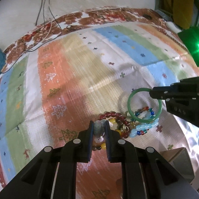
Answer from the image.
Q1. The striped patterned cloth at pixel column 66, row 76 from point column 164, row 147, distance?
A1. 32.4 cm

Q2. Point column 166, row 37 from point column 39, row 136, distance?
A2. 86.4 cm

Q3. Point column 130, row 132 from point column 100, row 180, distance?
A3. 12.1 cm

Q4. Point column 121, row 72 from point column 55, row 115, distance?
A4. 21.1 cm

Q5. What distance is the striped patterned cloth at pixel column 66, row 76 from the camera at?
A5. 26.4 cm

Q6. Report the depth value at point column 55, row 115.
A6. 20.9 cm

